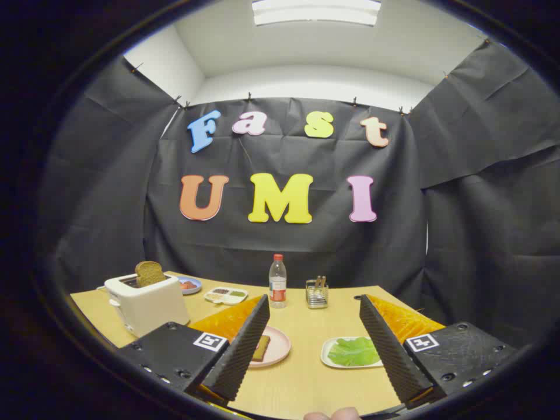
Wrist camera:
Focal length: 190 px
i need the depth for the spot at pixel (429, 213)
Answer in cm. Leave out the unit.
86.9

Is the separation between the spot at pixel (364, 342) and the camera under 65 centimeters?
yes

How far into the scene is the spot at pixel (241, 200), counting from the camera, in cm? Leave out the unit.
107.1

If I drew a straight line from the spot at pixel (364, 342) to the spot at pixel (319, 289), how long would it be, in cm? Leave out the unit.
31.7

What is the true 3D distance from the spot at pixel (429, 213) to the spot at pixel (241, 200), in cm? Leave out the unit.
113.0

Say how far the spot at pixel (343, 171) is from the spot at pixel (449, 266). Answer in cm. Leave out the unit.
88.8

